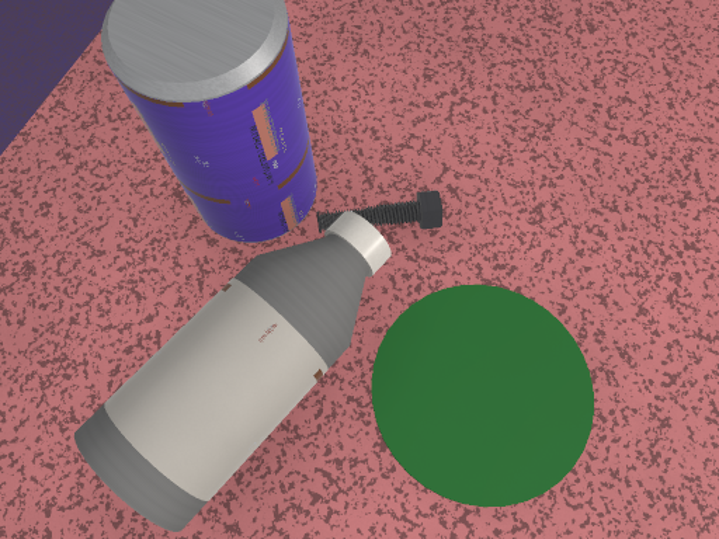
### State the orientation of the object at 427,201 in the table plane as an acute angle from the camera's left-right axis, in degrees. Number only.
7

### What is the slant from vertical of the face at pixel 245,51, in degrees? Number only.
89

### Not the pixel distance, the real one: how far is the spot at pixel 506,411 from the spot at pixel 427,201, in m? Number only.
0.107

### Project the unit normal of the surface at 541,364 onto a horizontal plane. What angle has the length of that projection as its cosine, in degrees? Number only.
90

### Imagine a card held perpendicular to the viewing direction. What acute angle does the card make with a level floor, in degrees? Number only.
22

